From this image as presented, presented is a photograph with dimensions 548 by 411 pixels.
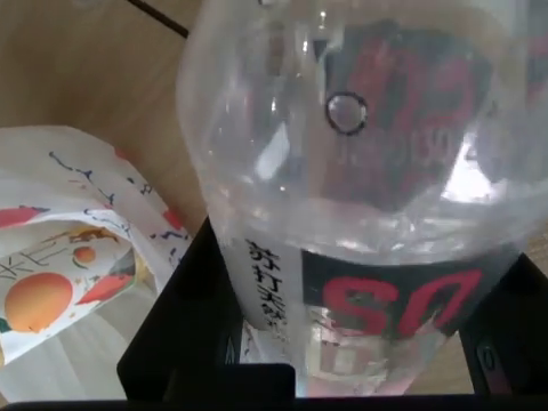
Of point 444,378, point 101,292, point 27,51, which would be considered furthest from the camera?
point 27,51

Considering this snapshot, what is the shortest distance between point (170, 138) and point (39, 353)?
0.22 meters

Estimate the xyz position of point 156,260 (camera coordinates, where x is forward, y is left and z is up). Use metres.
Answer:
(0.250, 0.075, -0.036)

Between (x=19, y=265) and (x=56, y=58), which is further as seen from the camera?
(x=56, y=58)

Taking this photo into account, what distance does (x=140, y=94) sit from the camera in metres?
0.31

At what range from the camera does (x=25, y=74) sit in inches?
15.84

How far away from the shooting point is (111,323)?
1.232ft

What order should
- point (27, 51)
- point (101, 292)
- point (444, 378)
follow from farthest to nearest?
point (27, 51) > point (101, 292) > point (444, 378)

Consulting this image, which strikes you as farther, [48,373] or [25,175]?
[48,373]

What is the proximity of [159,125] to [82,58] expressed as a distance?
103 millimetres

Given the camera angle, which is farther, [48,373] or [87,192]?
[48,373]

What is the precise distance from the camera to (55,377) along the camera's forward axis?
13.35 inches

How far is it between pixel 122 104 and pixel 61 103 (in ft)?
0.31

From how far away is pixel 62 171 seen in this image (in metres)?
0.26

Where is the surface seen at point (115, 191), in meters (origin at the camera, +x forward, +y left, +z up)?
(0.273, 0.110, 0.010)

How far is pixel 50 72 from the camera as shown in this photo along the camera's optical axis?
0.38 m

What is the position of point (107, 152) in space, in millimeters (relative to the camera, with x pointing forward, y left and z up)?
(299, 126, 41)

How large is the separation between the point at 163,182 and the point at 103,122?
0.09 meters

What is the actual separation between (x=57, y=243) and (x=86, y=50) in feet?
0.55

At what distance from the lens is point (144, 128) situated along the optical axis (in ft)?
1.05

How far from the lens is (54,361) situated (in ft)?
1.12

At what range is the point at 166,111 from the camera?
0.30m

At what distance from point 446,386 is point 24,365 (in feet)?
1.11
